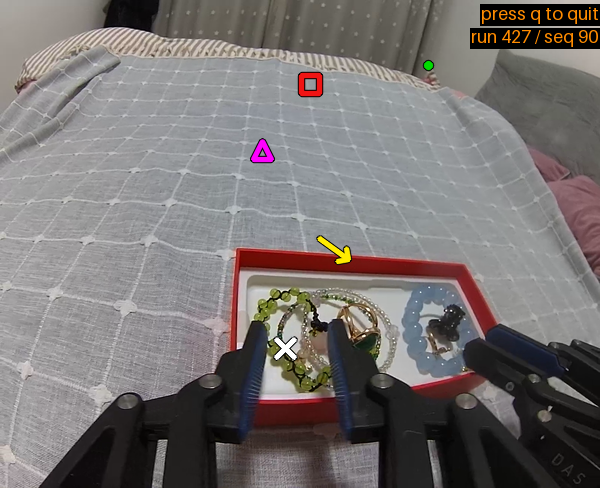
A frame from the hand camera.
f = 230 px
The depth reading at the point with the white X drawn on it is 0.139 m.
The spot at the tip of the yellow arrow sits 0.177 m from the camera.
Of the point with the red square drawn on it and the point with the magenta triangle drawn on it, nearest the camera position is the point with the magenta triangle drawn on it.
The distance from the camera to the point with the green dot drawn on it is 2.518 m.
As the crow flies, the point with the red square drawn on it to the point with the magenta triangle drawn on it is 0.331 m.
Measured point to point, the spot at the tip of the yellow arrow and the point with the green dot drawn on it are 3.681 m apart.
